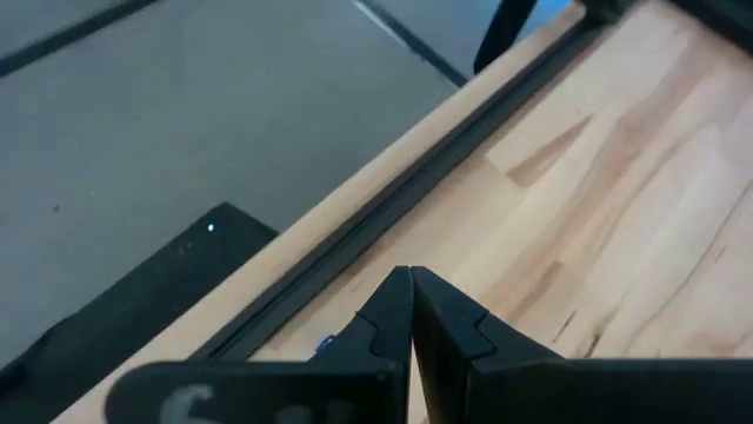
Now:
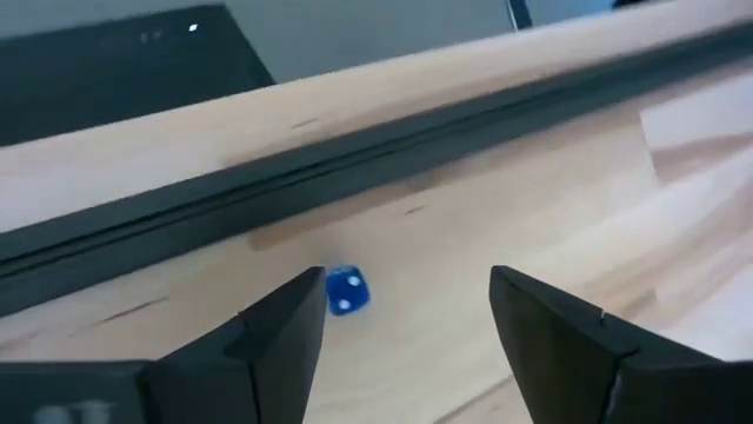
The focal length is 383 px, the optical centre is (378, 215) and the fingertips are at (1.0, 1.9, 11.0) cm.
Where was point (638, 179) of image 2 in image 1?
[507, 193]
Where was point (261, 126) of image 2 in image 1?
[253, 282]
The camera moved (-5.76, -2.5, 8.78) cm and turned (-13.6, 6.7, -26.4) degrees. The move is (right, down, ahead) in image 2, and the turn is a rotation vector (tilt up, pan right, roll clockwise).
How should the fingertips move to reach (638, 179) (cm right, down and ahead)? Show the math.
In image 1: (507, 193)
Lens distortion: small
With the camera's turn undone = (507, 193) rotated by (13.6, -6.7, 26.4) degrees = (479, 155)
Disparity in x = 479 - 638 = -159 px
Pixels from centre = 479 - 378 = 101 px
Depth = (focal length * move right - pixels from centre * move ahead) / disparity = (383 * (-5.76) - 101 * 8.78) / (-159) = (-2206.08 - 886.78) / (-159) = -3092.86 / (-159) = 19.5 cm
Right of the camera ~ 13.4 cm
Down from the camera ~ -1.9 cm
Offset = (right, down, depth) - fingertips = (13.4, -1.9, 19.5) - (1.0, 1.9, 11.0) = (12.4, -3.8, 8.5) cm
Would closing now pinch that exact spot? no
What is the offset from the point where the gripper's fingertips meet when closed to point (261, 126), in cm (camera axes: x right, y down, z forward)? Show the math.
In image 1: (253, 282)
Lens distortion: small
With the camera's turn undone = (253, 282) rotated by (13.6, -6.7, 26.4) degrees = (205, 118)
Disparity in x = 205 - 261 = -56 px
Pixels from centre = 205 - 378 = -173 px
Depth = (focal length * move right - pixels from centre * move ahead) / disparity = (383 * (-5.76) - (-173) * 8.78) / (-56) = (-2206.08 - (-1518.94)) / (-56) = -687.14 / (-56) = 12.3 cm
Right of the camera = (x - centre x) * depth / focal length = (261 - 378) * 12.3 / 383 = -3.8 cm
Down from the camera = (y - centre y) * depth / focal length = (126 - 215) * 12.3 / 383 = -2.9 cm
Offset = (right, down, depth) - fingertips = (-3.8, -2.9, 12.3) - (1.0, 1.9, 11.0) = (-4.8, -4.8, 1.3) cm
Would closing now pinch that exact spot? no
